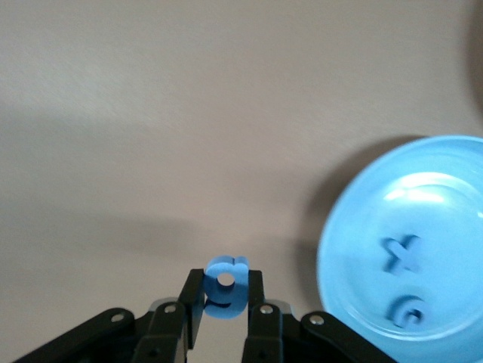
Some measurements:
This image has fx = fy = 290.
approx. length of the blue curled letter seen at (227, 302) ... 3.1 cm.
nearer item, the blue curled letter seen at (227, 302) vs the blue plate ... The blue curled letter.
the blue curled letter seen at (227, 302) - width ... 2.2 cm.
